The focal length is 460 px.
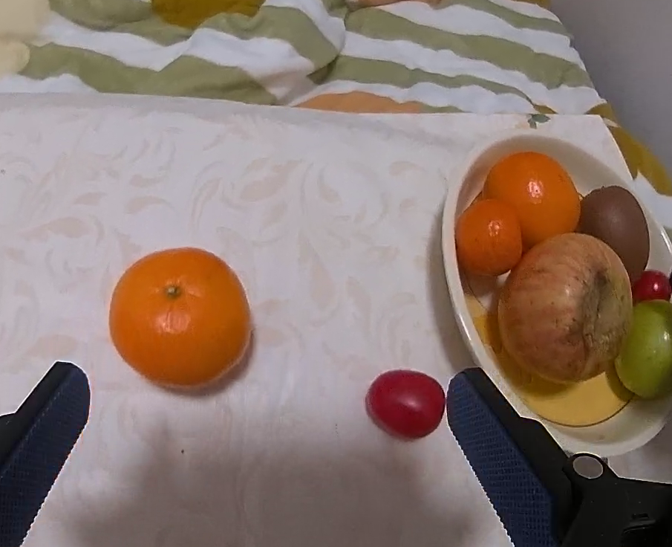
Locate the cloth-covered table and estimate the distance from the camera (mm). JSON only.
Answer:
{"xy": [125, 189], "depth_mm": 220}

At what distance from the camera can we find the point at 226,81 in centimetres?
43.7

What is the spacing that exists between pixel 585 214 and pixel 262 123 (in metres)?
0.21

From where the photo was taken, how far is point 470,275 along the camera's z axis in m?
0.24

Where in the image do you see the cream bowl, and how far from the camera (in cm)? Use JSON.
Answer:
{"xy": [608, 434], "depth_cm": 20.6}

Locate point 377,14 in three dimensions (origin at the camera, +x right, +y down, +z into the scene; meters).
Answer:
(0.079, -0.413, 0.653)

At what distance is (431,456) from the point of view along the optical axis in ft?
0.67

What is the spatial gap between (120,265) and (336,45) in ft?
1.59

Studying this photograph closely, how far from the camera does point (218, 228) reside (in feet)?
0.74

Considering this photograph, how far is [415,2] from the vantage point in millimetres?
691

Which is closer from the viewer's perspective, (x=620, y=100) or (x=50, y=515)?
(x=50, y=515)

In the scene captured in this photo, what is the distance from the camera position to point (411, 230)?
0.830 ft

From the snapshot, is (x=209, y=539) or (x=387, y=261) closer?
(x=209, y=539)

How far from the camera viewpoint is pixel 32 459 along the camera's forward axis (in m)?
0.07

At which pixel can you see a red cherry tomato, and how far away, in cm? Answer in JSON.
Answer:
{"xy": [405, 404], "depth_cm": 19.0}

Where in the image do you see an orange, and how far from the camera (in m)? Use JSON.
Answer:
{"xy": [181, 326], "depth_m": 0.159}

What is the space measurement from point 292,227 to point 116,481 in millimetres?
151

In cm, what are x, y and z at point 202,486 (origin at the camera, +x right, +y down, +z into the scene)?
(-5.4, 9.2, 17.4)

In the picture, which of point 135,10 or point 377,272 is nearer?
point 377,272

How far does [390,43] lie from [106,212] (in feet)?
1.85

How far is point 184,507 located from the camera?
16.9 centimetres
